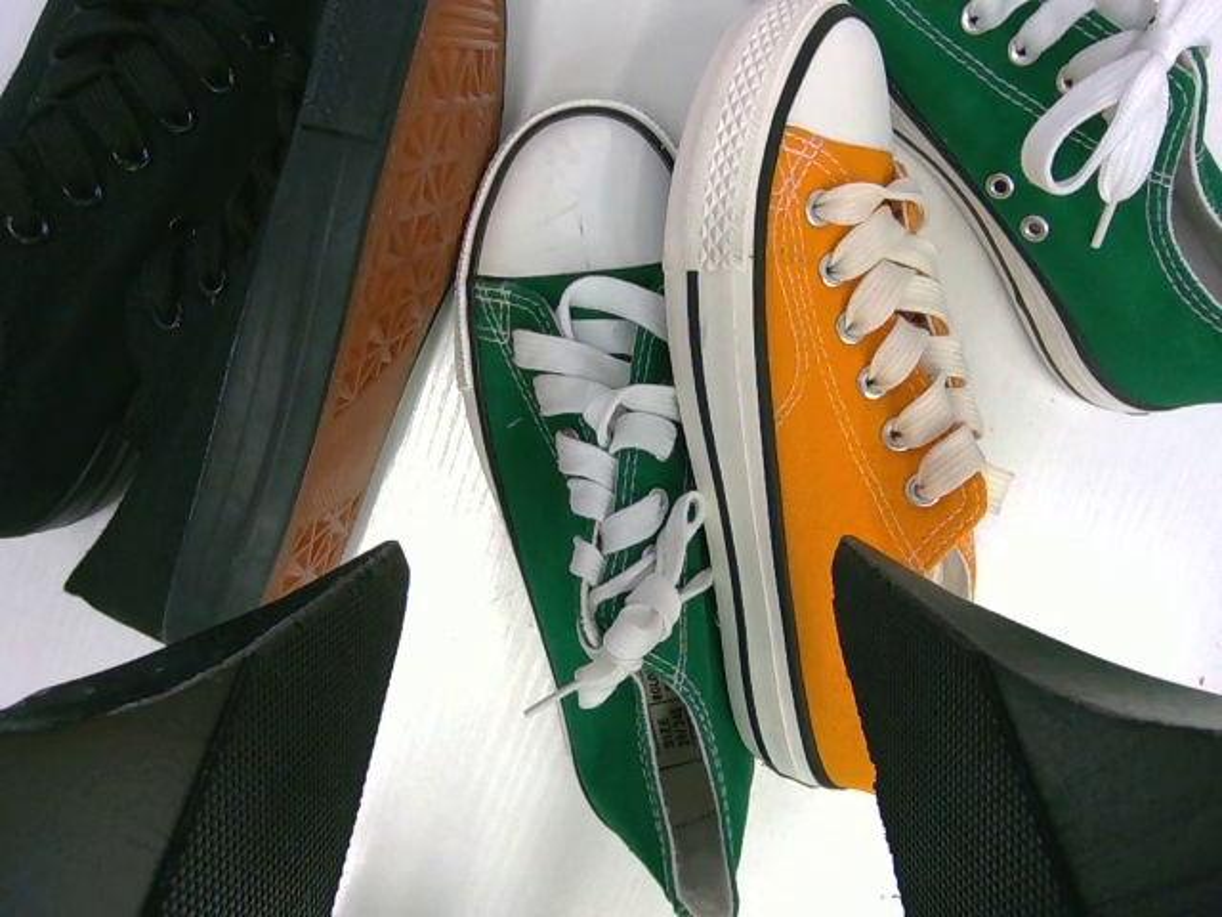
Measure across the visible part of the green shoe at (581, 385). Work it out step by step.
True size ≈ 23.8 cm
Opposite edges: (546, 113), (643, 863)
Apparent size = √((643 - 546)² + (863 - 113)²) = 756 px
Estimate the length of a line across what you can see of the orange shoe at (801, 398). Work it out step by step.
True size ≈ 8.2 cm
Opposite edges: (686, 419), (964, 369)
Apparent size = √((964 - 686)² + (419 - 369)²) = 282 px
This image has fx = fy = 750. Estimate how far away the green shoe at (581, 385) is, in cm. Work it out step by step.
Distance = focal length · true size / apparent size = 750 · 23.8 / 756 = 23.6 cm
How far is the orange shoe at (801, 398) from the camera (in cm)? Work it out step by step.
Distance = focal length · true size / apparent size = 750 · 8.2 / 282 = 21.8 cm
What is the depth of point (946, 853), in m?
0.095
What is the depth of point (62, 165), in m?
0.196
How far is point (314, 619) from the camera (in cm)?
10.5
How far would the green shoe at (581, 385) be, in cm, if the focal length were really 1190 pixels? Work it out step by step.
Distance = focal length · true size / apparent size = 1190 · 23.8 / 756 = 37.5 cm
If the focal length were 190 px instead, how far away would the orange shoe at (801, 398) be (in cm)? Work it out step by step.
Distance = focal length · true size / apparent size = 190 · 8.2 / 282 = 5.5 cm
